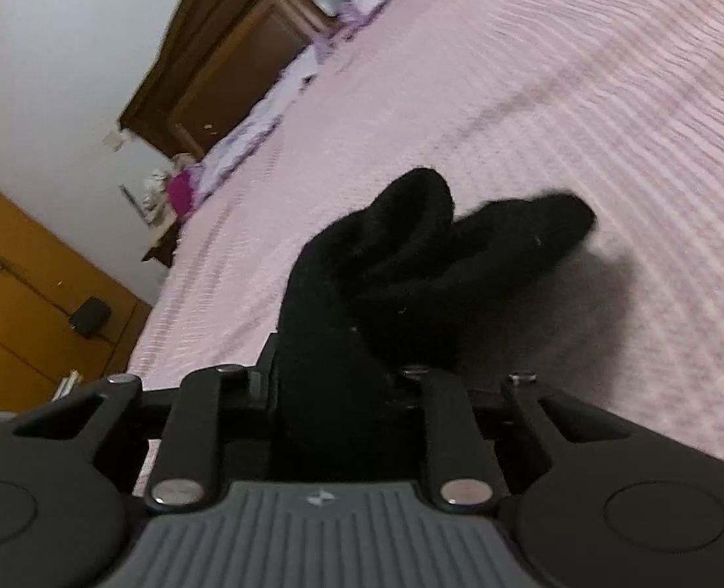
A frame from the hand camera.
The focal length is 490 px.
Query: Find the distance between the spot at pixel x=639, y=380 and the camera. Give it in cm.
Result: 15.4 cm
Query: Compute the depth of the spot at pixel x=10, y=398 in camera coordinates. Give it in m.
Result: 1.748 m
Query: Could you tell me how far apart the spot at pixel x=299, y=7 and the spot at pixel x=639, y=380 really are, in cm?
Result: 184.4 cm
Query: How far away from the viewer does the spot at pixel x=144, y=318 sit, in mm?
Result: 2579 mm
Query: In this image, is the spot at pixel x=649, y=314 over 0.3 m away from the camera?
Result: nope
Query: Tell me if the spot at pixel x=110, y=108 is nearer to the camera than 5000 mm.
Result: yep
